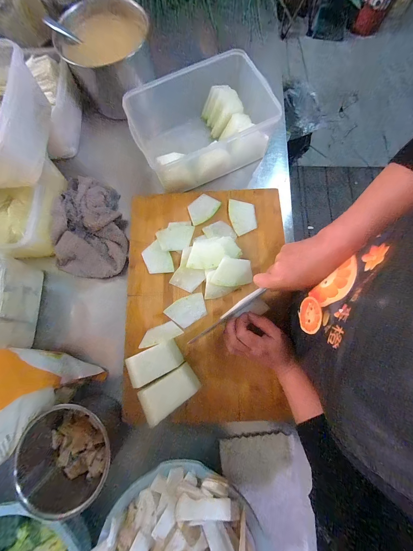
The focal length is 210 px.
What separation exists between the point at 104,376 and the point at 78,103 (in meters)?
0.601

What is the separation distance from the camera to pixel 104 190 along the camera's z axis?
0.455 m

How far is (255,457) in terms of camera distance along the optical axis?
36.0 centimetres

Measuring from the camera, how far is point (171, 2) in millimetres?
616

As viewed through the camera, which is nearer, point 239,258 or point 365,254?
point 365,254

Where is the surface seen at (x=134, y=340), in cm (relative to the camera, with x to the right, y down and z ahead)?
(-13.0, 11.7, 38.4)

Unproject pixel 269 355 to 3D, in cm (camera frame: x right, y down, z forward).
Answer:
(9.4, 11.8, 31.4)

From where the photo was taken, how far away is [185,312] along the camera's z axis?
40.1 centimetres

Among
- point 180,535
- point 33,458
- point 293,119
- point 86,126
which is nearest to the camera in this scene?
point 180,535

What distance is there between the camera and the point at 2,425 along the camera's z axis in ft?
0.877

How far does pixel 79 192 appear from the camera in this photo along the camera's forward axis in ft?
1.477

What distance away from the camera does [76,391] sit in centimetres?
36.9

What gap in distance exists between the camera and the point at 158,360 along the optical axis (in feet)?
1.087

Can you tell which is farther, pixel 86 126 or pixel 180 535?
pixel 86 126

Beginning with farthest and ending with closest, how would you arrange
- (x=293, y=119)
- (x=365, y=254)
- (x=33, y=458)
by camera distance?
(x=293, y=119)
(x=33, y=458)
(x=365, y=254)

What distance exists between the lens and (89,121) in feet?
1.663

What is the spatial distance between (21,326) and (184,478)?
362 millimetres

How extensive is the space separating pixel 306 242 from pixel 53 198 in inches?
18.31

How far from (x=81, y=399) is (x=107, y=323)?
0.437ft

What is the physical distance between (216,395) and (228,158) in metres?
0.464

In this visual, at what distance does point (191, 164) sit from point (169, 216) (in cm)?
10.9

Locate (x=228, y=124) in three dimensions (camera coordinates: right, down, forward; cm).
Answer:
(4.9, -33.7, 47.6)

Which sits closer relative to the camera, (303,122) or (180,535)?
(180,535)
